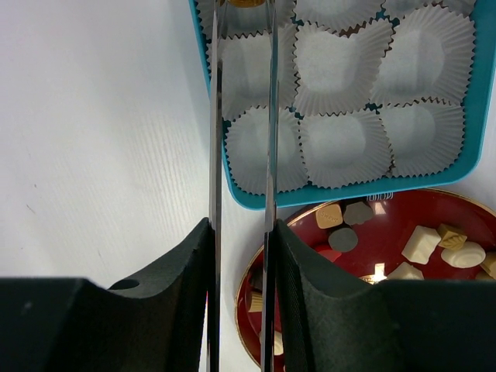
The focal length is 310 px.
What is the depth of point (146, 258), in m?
0.330
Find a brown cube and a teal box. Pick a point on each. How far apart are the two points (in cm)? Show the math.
Brown cube: at (453, 236), depth ≈ 28.7 cm
Teal box: at (477, 100), depth ≈ 20.7 cm
Offset across the image ≈ 11.3 cm
Depth offset = 28.7 - 20.7 = 8.0 cm
Total distance = √(offset across the image² + depth offset²) = √(11.3² + 8.0²) = 13.8 cm
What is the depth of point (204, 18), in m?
0.206
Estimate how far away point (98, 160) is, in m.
0.284
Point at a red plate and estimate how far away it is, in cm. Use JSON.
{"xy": [429, 208], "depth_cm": 29.0}
